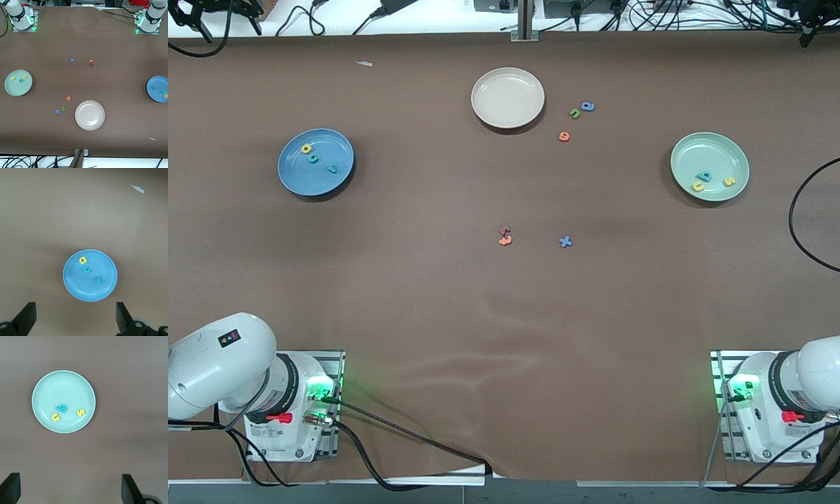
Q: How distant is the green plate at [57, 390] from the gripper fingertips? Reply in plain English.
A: Distance from the fingertips to the green plate at [57, 390]: 416 mm.
